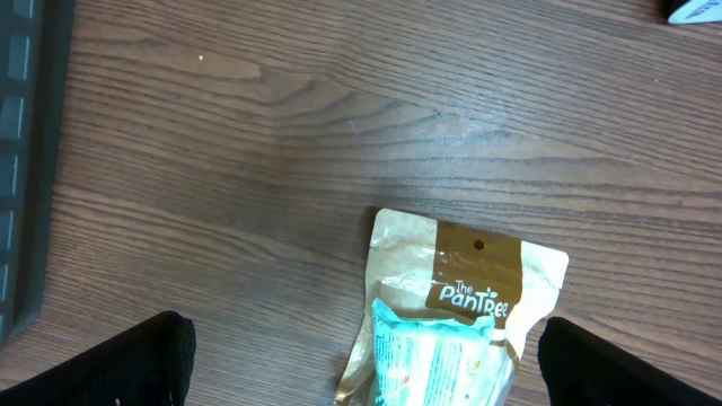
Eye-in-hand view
Relative to the gripper, the packet located at [455, 275] is on the right.
Along the camera's viewing axis, the packet located at [455, 275] is 244 mm out.
